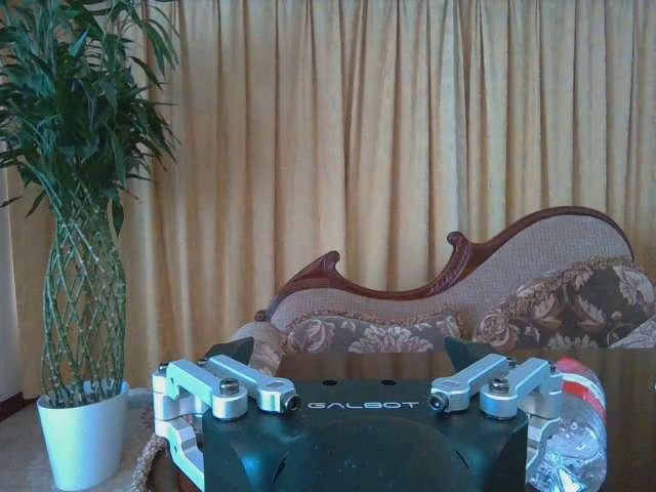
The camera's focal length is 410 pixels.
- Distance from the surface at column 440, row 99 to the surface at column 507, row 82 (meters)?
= 0.42
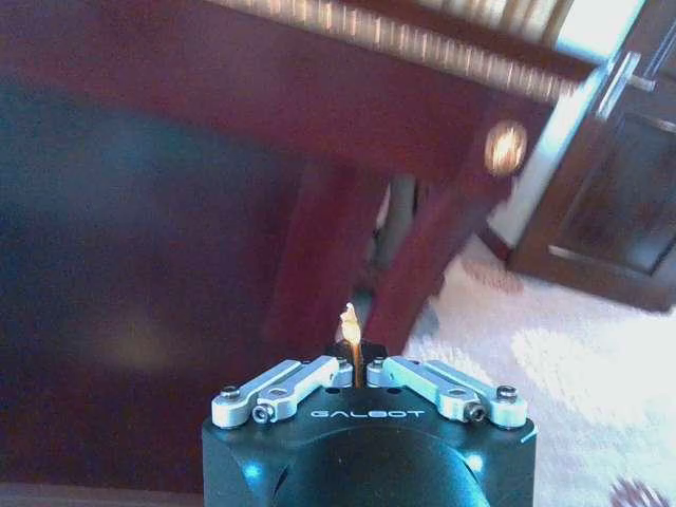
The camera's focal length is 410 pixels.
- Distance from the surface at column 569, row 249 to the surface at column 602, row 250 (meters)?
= 0.14
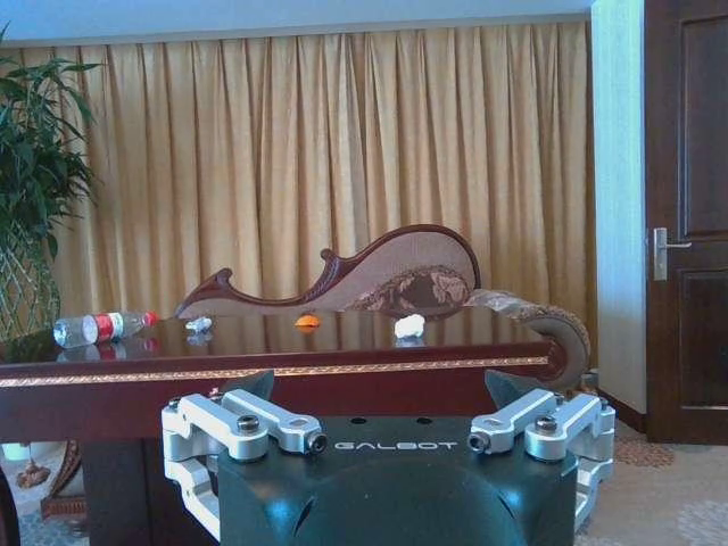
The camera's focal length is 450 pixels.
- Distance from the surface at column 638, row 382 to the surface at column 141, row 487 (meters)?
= 2.19
